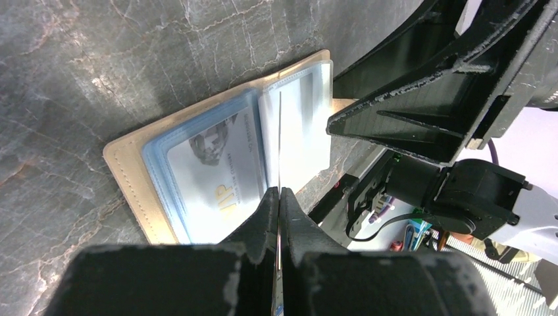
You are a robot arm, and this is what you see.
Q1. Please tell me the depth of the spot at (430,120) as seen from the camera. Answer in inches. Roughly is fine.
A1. roughly 7 in

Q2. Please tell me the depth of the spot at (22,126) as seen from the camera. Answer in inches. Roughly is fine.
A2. roughly 4 in

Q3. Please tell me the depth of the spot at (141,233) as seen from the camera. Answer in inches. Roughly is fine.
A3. roughly 6 in

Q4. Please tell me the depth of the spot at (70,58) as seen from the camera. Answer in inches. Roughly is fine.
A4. roughly 4 in

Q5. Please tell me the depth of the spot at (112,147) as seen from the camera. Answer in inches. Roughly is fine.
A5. roughly 5 in

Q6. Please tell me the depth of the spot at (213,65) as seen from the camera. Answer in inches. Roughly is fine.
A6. roughly 6 in

